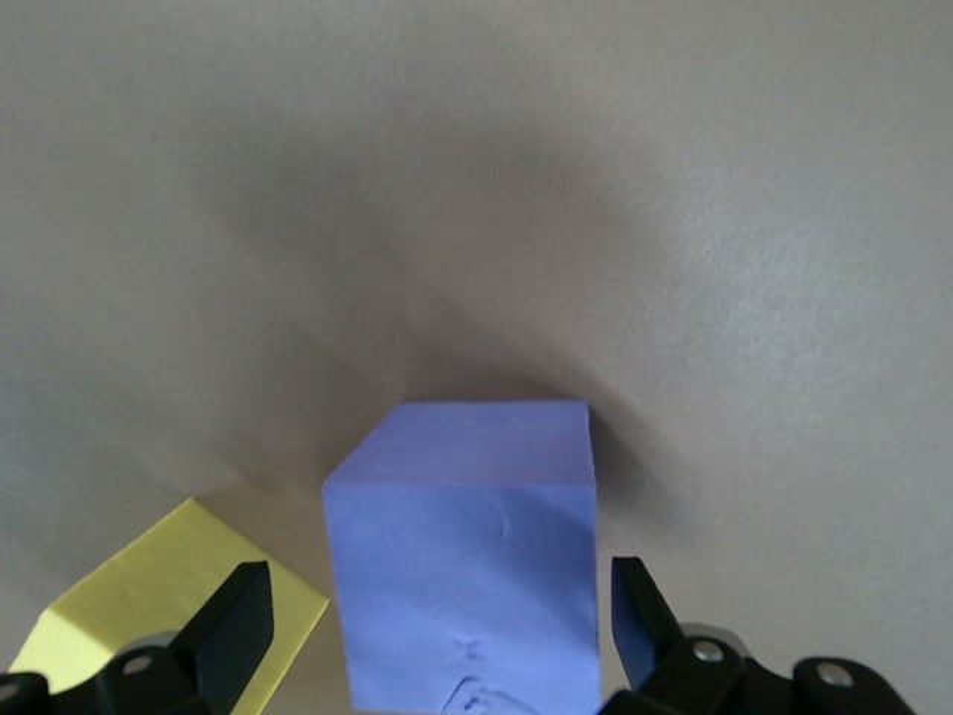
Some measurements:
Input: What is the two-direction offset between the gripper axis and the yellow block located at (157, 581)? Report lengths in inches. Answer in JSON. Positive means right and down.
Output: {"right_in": -3.4, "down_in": 0.3}
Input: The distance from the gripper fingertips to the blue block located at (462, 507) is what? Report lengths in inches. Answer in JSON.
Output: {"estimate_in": 1.9}
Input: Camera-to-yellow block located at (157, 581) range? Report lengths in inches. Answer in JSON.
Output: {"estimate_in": 6.7}
